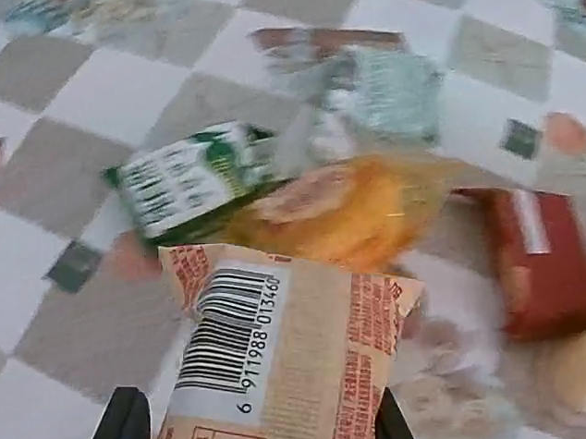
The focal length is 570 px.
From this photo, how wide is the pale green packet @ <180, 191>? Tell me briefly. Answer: Around 0.045 m, I'd say.
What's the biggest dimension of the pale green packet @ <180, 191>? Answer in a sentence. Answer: It comes to about 0.067 m.
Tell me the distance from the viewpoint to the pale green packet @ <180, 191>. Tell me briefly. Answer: Roughly 0.248 m.
